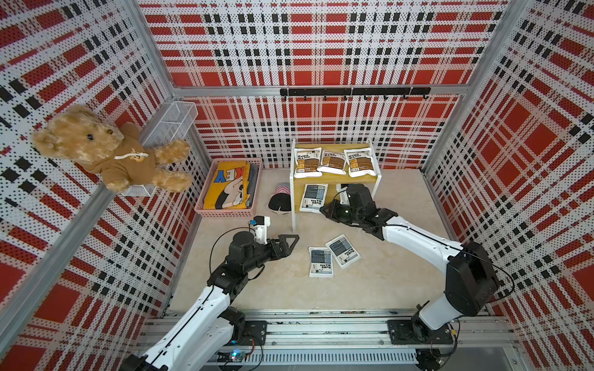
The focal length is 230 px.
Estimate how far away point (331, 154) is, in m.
0.79
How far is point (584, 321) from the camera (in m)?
0.56
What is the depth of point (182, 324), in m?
0.47
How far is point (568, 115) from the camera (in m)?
0.59
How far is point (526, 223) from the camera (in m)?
0.70
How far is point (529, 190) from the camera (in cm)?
69.5
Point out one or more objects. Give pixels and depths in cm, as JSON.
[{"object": "black hook rail", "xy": [305, 93], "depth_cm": 90.5}, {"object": "black doll with striped hat", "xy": [280, 202], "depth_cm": 98.9}, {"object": "aluminium base rail", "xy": [380, 341], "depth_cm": 73.8}, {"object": "brown teddy bear", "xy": [118, 151], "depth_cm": 54.7}, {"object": "pink plastic basket", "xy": [199, 207], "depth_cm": 101.5}, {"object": "white wire mesh basket", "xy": [173, 118], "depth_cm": 91.5}]
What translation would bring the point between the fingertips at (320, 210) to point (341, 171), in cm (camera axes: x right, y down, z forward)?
6.5, -13.5, -9.7
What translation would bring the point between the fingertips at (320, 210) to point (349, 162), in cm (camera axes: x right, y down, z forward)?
9.6, -16.9, -6.9
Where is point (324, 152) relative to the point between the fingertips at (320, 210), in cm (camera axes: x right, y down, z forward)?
1.1, -20.9, -3.4
